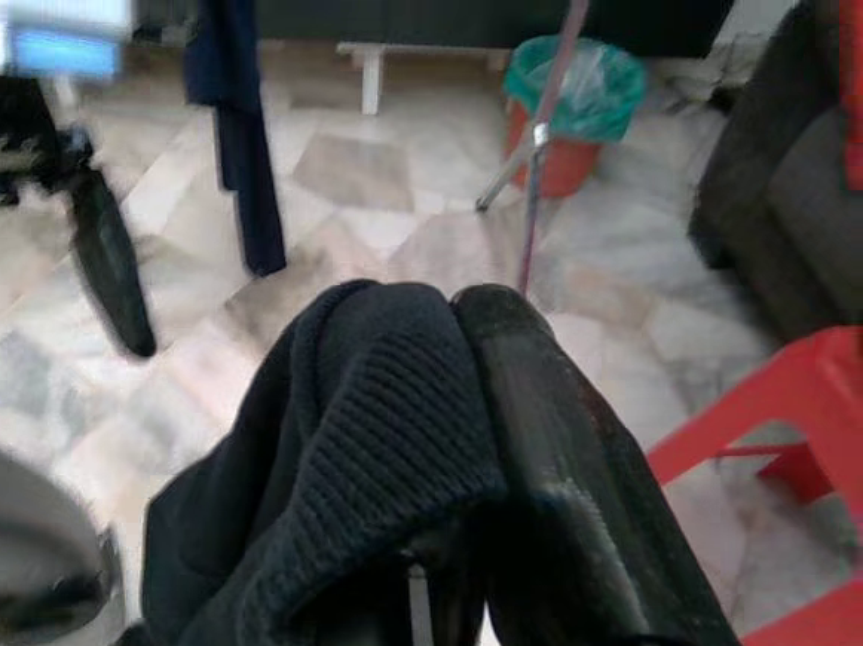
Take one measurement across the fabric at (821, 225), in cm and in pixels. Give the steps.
Real size ≈ 25.9 cm
Edges: (802, 137), (838, 304)
Size in pixels = √((838 − 802)² + (304 − 137)²) = 171 px
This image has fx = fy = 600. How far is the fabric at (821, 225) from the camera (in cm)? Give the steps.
Depth = focal length × real size ÷ size in pixels = 600 × 25.9 ÷ 171 = 90.9 cm
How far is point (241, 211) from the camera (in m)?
0.904
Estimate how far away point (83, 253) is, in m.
0.259
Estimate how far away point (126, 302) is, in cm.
26.1
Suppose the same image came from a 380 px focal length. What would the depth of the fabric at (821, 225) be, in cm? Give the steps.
Depth = focal length × real size ÷ size in pixels = 380 × 25.9 ÷ 171 = 57.6 cm
